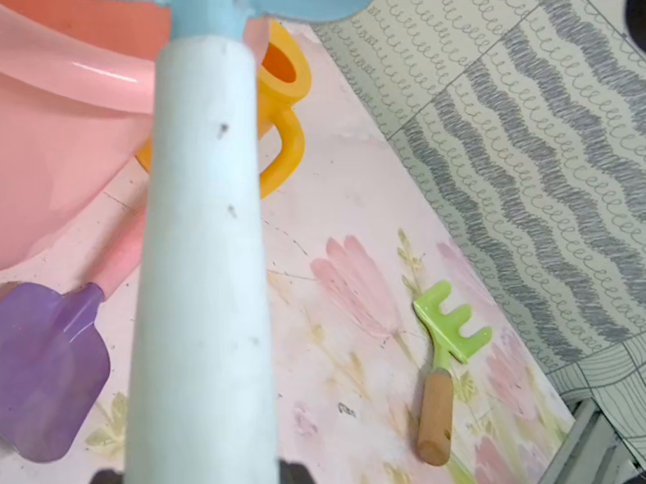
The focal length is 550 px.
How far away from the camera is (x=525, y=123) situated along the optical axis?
76.6 centimetres

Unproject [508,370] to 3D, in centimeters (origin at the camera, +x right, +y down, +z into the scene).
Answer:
(18.7, 12.5, 66.6)

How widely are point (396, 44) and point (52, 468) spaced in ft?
2.395

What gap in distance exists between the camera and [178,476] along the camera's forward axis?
0.218 feet

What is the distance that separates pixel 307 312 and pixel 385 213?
0.745ft

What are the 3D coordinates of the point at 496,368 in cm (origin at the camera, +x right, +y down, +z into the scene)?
(17.1, 12.1, 65.0)

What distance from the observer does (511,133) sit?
77.6 centimetres

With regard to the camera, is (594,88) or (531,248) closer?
(594,88)

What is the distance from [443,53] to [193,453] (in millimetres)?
806

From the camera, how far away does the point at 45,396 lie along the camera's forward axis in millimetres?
263

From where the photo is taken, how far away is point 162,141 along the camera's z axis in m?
0.081

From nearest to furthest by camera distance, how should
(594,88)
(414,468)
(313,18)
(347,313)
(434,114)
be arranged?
(313,18)
(414,468)
(347,313)
(594,88)
(434,114)

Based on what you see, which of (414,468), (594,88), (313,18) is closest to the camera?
(313,18)

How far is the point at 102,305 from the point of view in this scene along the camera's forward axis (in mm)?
327

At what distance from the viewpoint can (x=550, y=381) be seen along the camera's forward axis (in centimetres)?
80.1

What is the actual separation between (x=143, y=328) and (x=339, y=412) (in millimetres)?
378

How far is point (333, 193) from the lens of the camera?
601 millimetres

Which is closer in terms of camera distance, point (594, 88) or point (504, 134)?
point (594, 88)

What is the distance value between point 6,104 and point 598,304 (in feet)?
2.420

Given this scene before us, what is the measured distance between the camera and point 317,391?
16.93 inches

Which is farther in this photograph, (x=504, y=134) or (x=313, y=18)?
(x=504, y=134)

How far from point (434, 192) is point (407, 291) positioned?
274 mm

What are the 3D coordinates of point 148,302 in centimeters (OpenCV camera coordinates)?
(-2.4, 0.8, 7.3)
